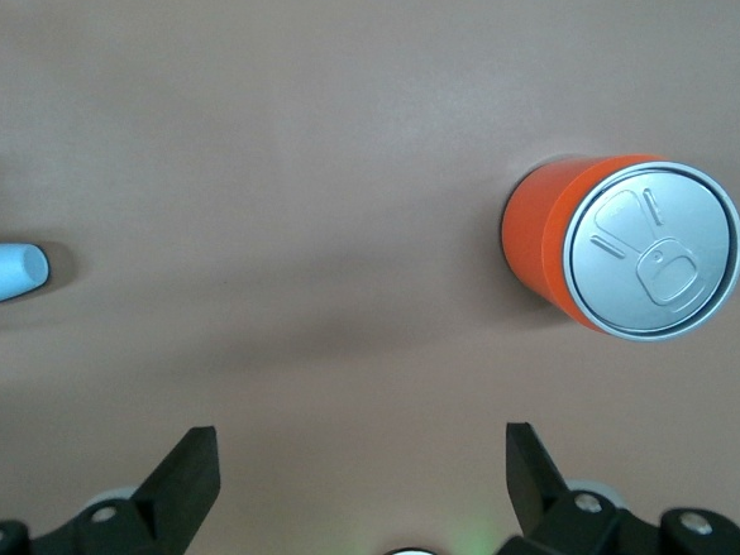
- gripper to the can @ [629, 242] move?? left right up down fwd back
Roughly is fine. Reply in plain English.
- Move 22 cm to the right, 4 cm up and 27 cm forward.
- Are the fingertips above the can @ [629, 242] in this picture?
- No.
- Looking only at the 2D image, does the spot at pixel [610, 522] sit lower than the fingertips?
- Yes.
